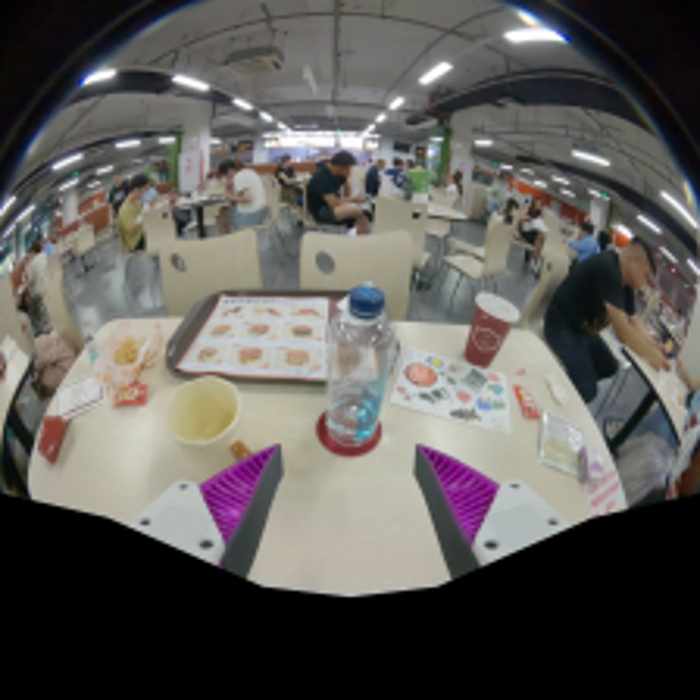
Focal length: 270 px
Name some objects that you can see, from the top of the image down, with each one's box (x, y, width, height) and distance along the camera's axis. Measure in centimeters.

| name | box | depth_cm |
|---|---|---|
| beige chair | [372, 197, 59, 75] | 156.6 |
| beige chair | [144, 206, 34, 47] | 157.5 |
| beige chair | [444, 222, 68, 94] | 160.6 |
| beige chair | [159, 228, 103, 88] | 70.6 |
| beige chair | [300, 231, 112, 91] | 77.1 |
| beige chair | [522, 253, 47, 85] | 108.5 |
| clear plastic water bottle | [325, 284, 72, 163] | 23.4 |
| brown serving tray | [166, 291, 184, 93] | 47.9 |
| red paper cup | [466, 294, 53, 75] | 41.4 |
| white paper menu | [178, 294, 150, 87] | 49.7 |
| red sauce packet | [112, 381, 35, 25] | 35.2 |
| red sauce packet | [512, 384, 29, 35] | 42.3 |
| red round coaster | [316, 412, 65, 44] | 35.4 |
| clear plastic packet | [541, 412, 43, 69] | 34.6 |

